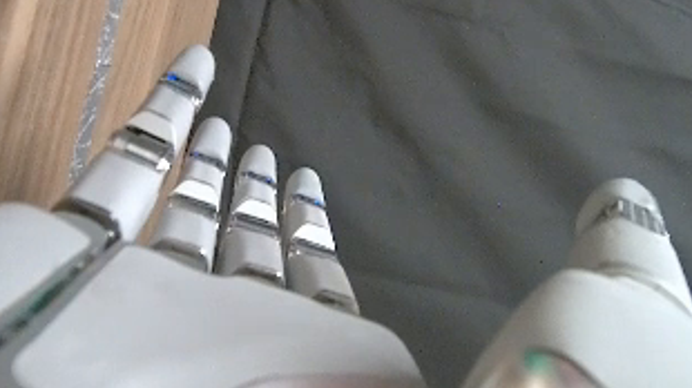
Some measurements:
the surface at <121, 12> depth from viewpoint (centimeters):
27
the surface at <603, 90> distance from lens (centimeters):
61
the surface at <434, 344> depth (from camera) (centimeters):
57
3D dist the surface at <434, 344> to the surface at <121, 12> (centimeters):
45
camera-nearest of the surface at <335, 161> and the surface at <43, 101>:
surface at <43, 101>
